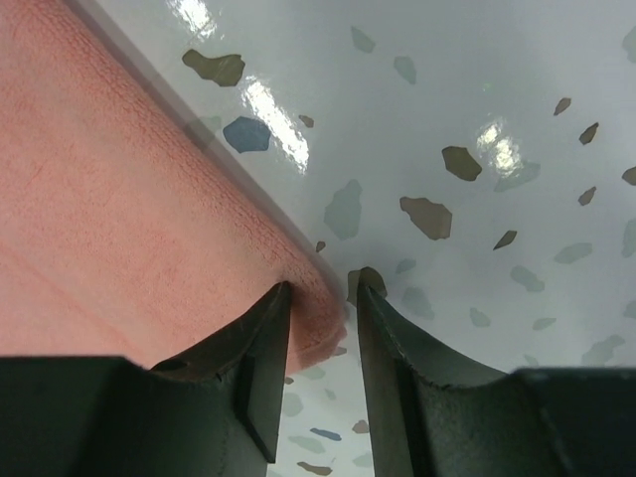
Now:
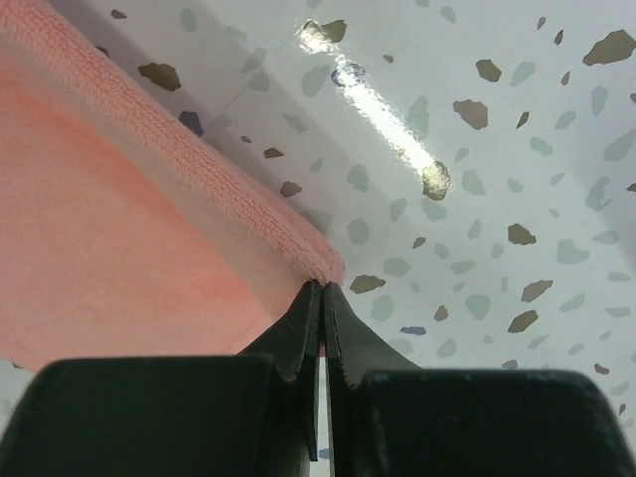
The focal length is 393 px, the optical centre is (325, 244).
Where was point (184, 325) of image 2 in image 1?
hidden
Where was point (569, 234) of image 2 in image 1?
hidden
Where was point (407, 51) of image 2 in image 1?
[336, 115]
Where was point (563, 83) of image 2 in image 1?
[582, 203]
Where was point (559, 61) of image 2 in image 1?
[583, 169]
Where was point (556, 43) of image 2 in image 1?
[583, 142]
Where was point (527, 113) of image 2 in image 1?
[513, 233]
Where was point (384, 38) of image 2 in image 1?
[300, 91]
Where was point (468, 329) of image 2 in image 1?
hidden
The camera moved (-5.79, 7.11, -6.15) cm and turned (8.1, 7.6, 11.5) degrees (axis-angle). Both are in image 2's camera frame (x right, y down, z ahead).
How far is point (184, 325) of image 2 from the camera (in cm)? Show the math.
Match in image 1: hidden, so can't triangulate
Estimated depth ≈ 22.5 cm
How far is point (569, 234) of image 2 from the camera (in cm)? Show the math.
Match in image 1: hidden, so can't triangulate
Estimated depth ≈ 22.5 cm
